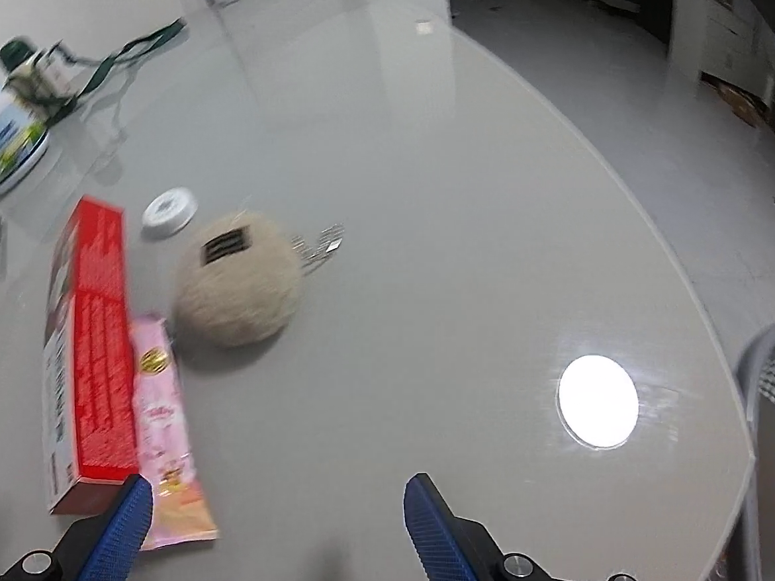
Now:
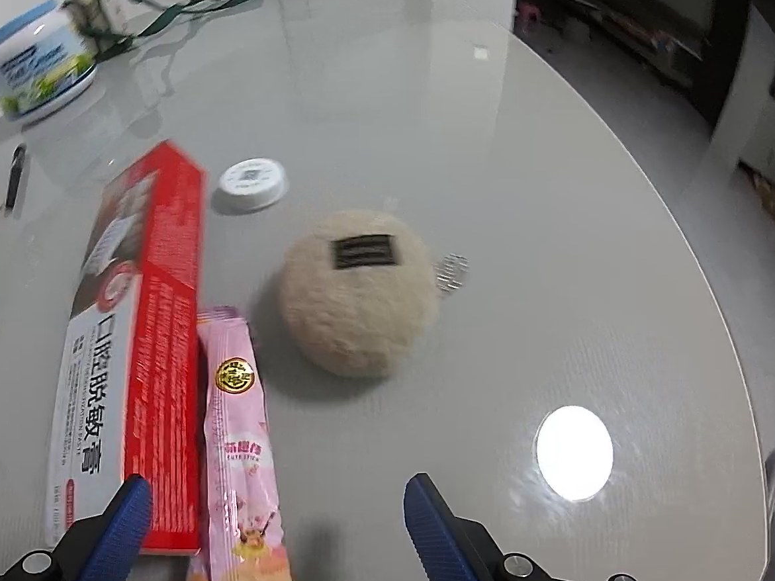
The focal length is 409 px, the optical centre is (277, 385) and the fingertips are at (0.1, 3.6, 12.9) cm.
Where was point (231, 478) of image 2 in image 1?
[153, 434]
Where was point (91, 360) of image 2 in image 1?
[55, 370]
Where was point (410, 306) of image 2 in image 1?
[262, 278]
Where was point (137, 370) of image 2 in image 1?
[78, 365]
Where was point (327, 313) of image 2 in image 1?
[201, 300]
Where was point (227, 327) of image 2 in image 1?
[149, 328]
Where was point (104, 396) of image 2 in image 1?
[63, 391]
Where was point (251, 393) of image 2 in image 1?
[166, 372]
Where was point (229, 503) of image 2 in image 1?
[153, 453]
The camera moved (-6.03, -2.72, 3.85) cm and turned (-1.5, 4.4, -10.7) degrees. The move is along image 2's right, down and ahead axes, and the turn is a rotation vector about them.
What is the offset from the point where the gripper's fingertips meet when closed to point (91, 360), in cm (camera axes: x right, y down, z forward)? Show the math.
Match in image 1: (55, 370)
Lens distortion: too large to triangulate
Estimated depth: about 15.0 cm
Right of the camera: about -7.4 cm
Down from the camera: about -1.0 cm
Offset = (right, down, depth) - fingertips = (-7.4, -1.0, 15.0) - (0.1, 3.6, 12.9) = (-7.5, -4.6, 2.1) cm
Between the fingers? no
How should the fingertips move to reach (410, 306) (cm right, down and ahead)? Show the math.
Match in image 1: (262, 278)
Lens distortion: small
Corrected for the turn = (262, 278) rotated by (1.5, -4.4, 10.7) degrees = (252, 262)
Parallax in x = 252 - 410 = -158 px
Pixels from centre = 252 - 277 = -25 px
Depth = (focal length * move right - pixels from centre * move ahead) / parallax = (409 * (-6.03) - (-25) * 3.85) / (-158) = (-2466.27 - (-96.25)) / (-158) = -2370.02 / (-158) = 15.0 cm
Right of the camera: about 5.1 cm
Down from the camera: about -3.1 cm
Offset = (right, down, depth) - fingertips = (5.1, -3.1, 15.0) - (0.1, 3.6, 12.9) = (5.0, -6.7, 2.1) cm
Between the fingers? no
